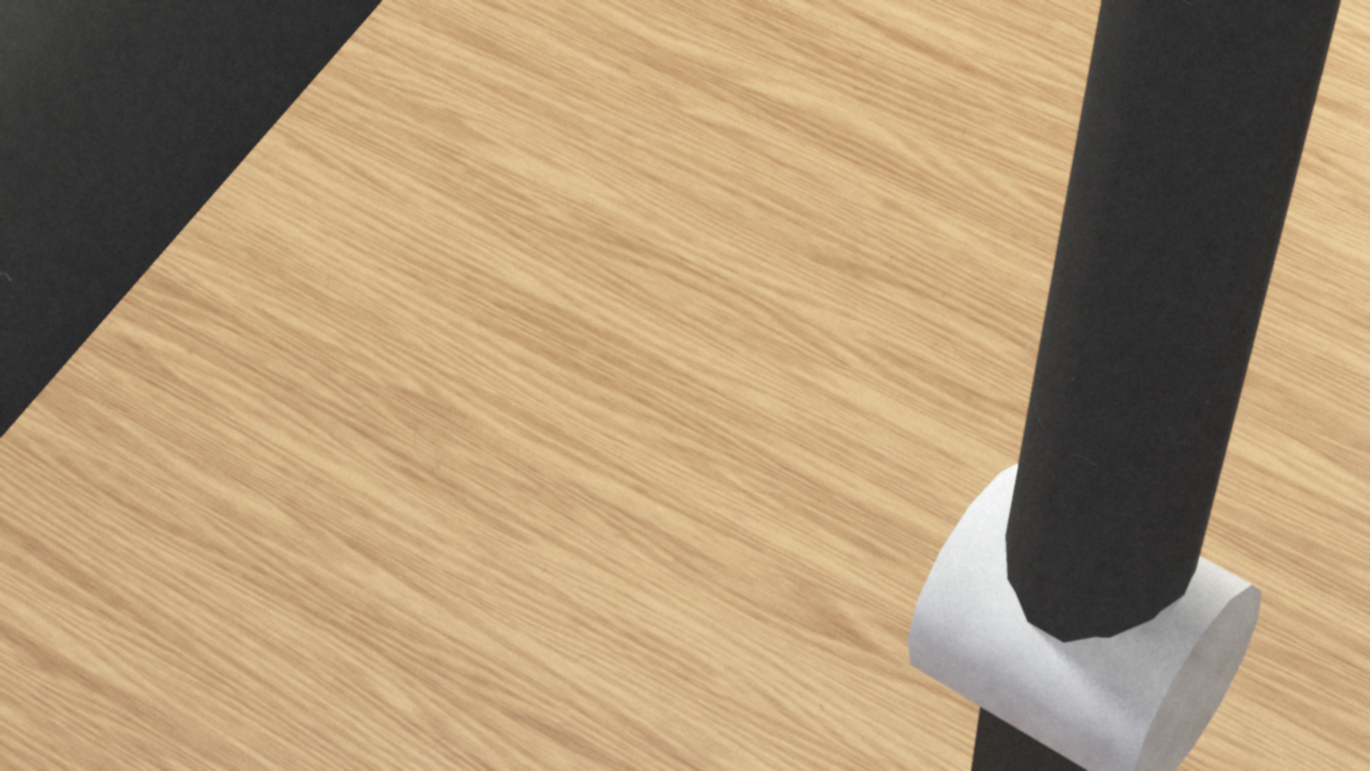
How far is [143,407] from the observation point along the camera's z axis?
1.014m

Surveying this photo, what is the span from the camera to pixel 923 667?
0.755 meters

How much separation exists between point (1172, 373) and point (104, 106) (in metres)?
0.408

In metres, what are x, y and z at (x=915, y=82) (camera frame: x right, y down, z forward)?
(0.095, -0.125, 1.142)

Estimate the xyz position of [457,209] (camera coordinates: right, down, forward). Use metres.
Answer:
(-0.089, -0.069, 1.087)

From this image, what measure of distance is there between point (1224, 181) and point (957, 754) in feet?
1.139

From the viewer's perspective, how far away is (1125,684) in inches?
28.02

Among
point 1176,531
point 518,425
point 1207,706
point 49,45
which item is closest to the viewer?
point 49,45

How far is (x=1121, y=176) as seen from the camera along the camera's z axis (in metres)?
0.616

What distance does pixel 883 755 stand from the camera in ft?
2.988

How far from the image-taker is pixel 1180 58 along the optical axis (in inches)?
23.12

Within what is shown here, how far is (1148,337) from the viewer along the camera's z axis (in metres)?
0.642

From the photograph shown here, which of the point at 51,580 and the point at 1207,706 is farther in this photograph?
the point at 51,580

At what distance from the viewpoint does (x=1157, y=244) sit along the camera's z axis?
62.2cm

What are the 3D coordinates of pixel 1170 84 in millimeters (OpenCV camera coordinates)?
(104, -64, 593)

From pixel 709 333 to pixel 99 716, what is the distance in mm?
271

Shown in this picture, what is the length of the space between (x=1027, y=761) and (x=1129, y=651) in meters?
0.063

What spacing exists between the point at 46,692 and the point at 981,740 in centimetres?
33.0

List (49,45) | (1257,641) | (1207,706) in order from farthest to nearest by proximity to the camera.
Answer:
(1257,641) > (1207,706) > (49,45)

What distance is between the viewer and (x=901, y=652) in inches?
37.01

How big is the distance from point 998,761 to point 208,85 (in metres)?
0.521

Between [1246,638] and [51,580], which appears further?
[51,580]

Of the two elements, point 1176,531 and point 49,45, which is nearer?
point 49,45
